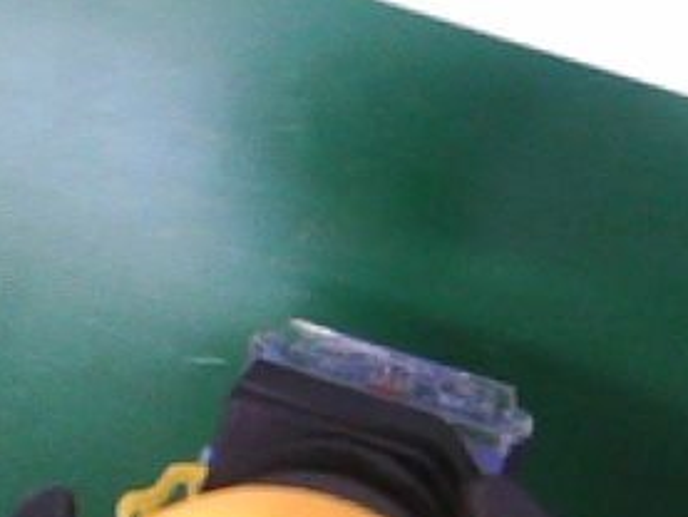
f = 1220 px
Q: Distance of the spot at (95, 515) from the lens?
(a) 0.097 meters
(b) 0.213 meters
(c) 0.468 meters
A: (b)
Q: Let me check the distance from the spot at (512, 441) to the spot at (383, 468).
(a) 0.070 meters
(b) 0.152 meters
(c) 0.103 meters
(d) 0.048 meters
A: (d)
Q: I'd like to know the distance between the spot at (599, 105) and the spot at (425, 294).
(a) 0.078 meters
(b) 0.042 meters
A: (b)
Q: Depth of the spot at (599, 105) from the viewer?
(a) 0.313 meters
(b) 0.205 meters
A: (b)
